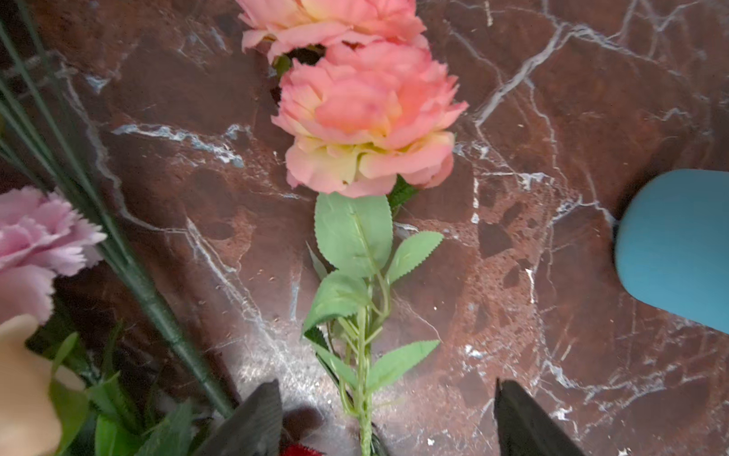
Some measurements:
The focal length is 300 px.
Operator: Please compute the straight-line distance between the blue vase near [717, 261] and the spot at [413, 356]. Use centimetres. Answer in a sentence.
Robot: The direct distance between the blue vase near [717, 261] and the spot at [413, 356] works out to 18.5cm.
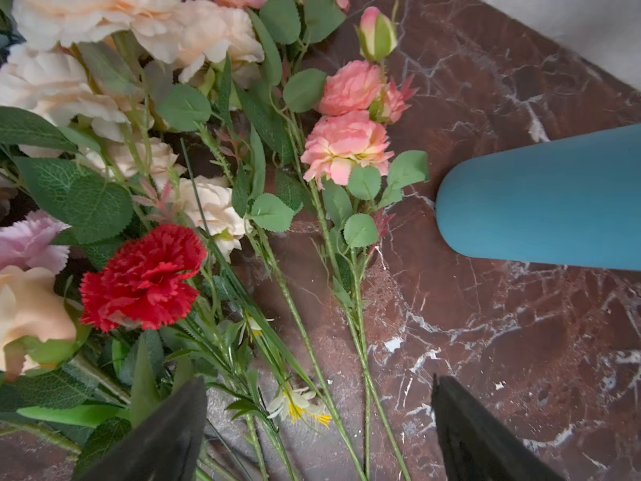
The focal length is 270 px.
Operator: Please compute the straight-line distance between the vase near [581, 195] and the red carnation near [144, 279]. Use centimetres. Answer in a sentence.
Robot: The direct distance between the vase near [581, 195] and the red carnation near [144, 279] works out to 26.1cm.
